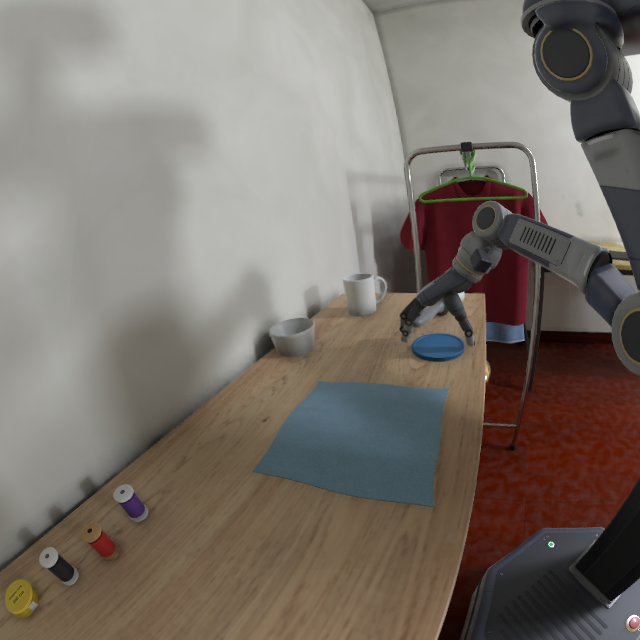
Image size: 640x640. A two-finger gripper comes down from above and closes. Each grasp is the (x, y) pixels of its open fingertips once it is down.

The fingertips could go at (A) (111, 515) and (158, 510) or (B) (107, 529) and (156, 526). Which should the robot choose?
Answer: A

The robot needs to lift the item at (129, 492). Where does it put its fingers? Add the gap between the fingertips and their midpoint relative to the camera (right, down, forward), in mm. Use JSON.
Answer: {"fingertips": [[120, 519], [149, 497]], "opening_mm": 49, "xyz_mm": [-224, 228, 293]}

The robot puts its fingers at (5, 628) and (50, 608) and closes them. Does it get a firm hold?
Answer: No

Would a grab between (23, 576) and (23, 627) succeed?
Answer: Yes

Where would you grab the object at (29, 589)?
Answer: [[12, 621], [36, 578]]

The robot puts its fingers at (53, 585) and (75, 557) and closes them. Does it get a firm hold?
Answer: Yes

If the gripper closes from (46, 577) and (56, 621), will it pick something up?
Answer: No

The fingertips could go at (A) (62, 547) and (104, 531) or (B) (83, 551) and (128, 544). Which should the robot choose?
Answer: B

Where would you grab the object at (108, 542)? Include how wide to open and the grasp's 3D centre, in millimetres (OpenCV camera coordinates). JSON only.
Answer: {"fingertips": [[91, 559], [118, 533]], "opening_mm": 49, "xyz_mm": [-240, 254, 234]}

